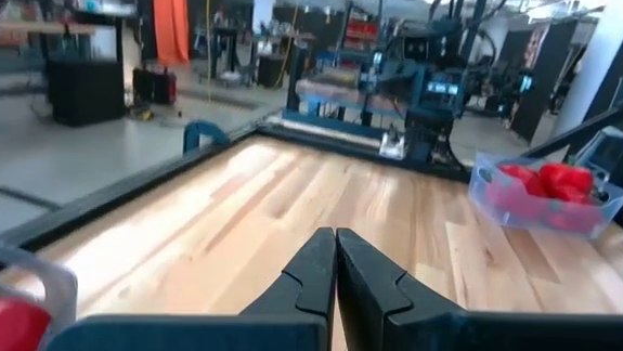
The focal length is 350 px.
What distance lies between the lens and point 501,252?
470 mm

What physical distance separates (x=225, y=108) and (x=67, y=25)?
1793 mm

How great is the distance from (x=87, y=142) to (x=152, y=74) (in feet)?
4.349

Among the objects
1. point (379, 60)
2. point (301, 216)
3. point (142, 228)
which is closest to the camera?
point (142, 228)

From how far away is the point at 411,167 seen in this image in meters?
0.733

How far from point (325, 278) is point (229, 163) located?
576mm

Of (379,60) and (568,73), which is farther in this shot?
(568,73)

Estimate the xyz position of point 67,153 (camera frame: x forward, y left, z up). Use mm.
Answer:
(2653, 1878, 171)

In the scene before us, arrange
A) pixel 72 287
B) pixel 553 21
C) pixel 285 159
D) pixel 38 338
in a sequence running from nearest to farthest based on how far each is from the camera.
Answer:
pixel 38 338 < pixel 72 287 < pixel 285 159 < pixel 553 21

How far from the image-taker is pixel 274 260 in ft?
1.251

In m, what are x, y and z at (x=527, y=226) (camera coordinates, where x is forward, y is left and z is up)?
(0.553, -0.340, -0.081)

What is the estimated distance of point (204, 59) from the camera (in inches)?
206.54

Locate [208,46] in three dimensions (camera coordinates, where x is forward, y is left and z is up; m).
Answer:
(5.068, 1.487, 1.864)

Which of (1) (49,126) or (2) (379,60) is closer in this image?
(2) (379,60)

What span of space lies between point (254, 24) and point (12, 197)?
4.155 metres

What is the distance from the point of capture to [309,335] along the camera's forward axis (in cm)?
3.4

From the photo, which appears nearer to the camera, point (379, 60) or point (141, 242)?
point (141, 242)

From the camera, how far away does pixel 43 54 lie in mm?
3236

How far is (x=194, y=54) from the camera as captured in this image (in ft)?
16.688

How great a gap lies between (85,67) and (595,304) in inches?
149.39

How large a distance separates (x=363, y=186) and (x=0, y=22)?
3.424 meters

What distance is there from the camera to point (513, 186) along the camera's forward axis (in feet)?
1.744

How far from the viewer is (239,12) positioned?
203.78 inches
